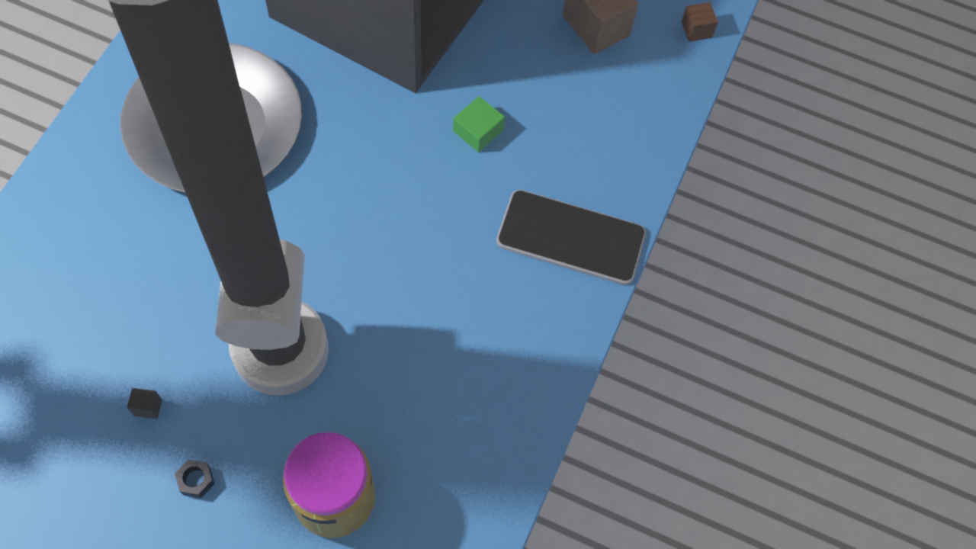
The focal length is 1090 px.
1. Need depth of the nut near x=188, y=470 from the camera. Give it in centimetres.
107
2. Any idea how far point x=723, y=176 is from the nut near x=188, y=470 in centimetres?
139
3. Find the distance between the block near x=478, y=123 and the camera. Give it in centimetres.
123
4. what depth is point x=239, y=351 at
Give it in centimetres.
110
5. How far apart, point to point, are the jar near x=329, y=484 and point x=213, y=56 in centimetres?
46
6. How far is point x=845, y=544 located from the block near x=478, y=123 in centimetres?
110
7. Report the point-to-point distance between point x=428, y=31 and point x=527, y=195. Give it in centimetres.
25
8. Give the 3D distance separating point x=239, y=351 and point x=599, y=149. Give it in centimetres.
47
